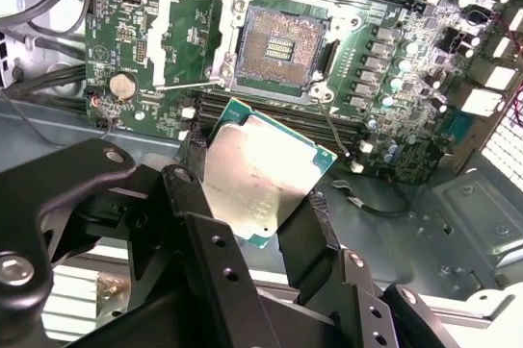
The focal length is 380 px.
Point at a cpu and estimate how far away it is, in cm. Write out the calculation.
Location: (260, 179)
Opposite edges: (207, 150), (298, 202)
Size in the image = sqrt((298 - 207)^2 + (202 - 150)^2) = 105 px
Real size: about 4.2 cm
Depth = focal length * real size / size in the image = 380 * 4.2 / 105 = 15.2 cm
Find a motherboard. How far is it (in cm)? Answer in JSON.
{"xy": [399, 115], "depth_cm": 30.9}
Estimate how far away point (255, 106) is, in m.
0.304
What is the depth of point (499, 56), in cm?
26.5
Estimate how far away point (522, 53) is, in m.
0.258
